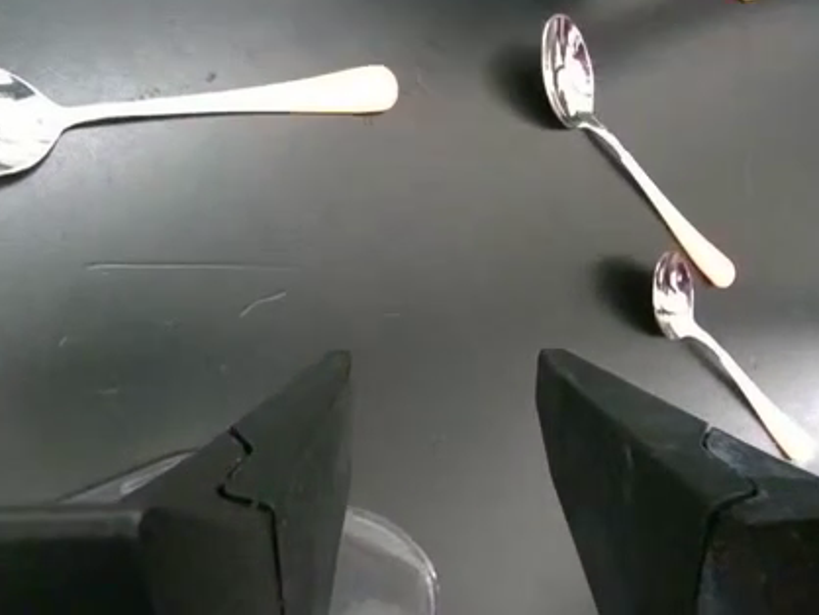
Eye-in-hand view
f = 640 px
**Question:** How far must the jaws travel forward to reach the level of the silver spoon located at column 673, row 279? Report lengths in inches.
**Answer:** Approx. 7.2 in.

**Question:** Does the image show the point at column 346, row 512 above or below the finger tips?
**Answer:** Below.

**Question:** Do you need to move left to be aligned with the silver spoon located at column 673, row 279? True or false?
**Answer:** False.

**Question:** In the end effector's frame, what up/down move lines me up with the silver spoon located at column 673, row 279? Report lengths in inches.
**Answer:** Down: 2.0 in.

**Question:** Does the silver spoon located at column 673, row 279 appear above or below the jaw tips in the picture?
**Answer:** Above.

